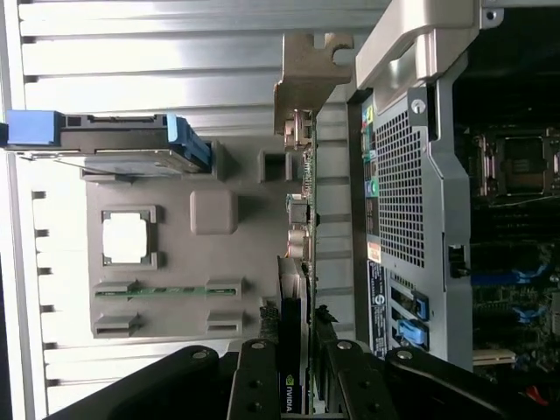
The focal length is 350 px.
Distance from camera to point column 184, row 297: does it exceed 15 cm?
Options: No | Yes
Yes
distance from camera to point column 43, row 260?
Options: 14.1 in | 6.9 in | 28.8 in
14.1 in
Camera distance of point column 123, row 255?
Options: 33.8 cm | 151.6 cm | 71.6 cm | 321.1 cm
33.8 cm
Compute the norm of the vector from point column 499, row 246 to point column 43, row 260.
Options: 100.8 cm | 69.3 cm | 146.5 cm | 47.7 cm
47.7 cm
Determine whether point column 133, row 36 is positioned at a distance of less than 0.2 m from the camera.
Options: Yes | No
No
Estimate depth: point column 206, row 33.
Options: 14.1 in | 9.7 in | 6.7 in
14.1 in
